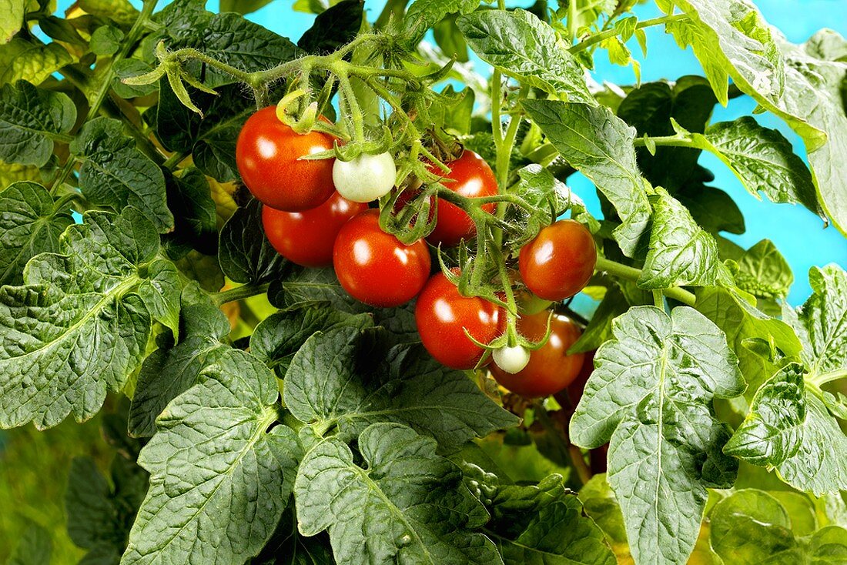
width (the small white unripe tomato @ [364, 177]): 1.9 cm
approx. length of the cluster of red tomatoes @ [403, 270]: 12.5 cm
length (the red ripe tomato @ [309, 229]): 3.4 cm
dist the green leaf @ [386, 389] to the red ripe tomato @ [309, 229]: 5.8 cm
